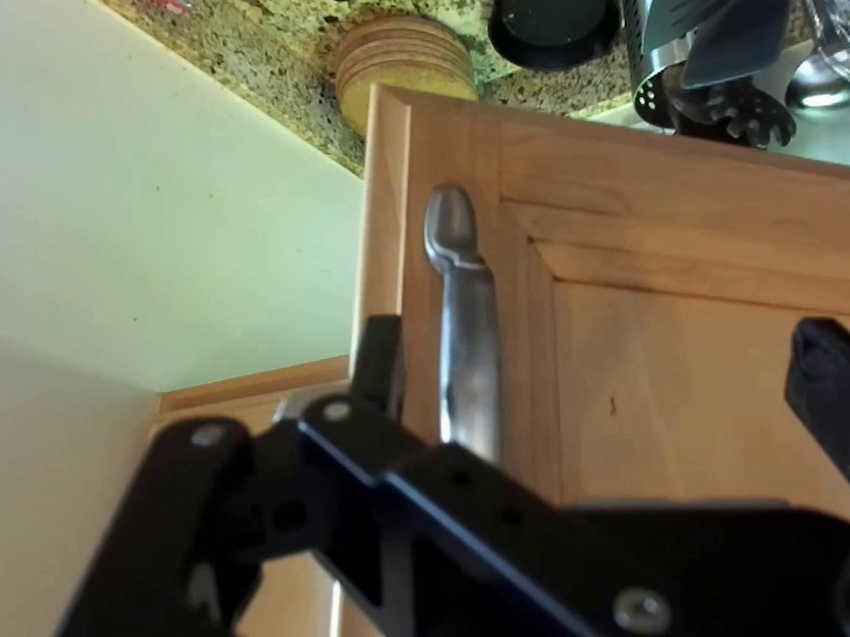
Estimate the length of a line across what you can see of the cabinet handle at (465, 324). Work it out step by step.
Physical span ≈ 1.4 cm
Edge pixels: (440, 327), (498, 322)
Span in pixels = √((498 − 440)² + (327 − 322)²) = 58 px
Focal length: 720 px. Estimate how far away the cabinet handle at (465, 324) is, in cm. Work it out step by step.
Distance from the camera = focal length × physical span ÷ span in pixels = 720 × 1.4 ÷ 58 = 17.4 cm
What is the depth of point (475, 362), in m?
0.169
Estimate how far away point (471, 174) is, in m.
0.216
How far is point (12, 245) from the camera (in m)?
0.642
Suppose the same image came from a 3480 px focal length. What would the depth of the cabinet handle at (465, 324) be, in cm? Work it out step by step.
Distance from the camera = focal length × physical span ÷ span in pixels = 3480 × 1.4 ÷ 58 = 84.0 cm
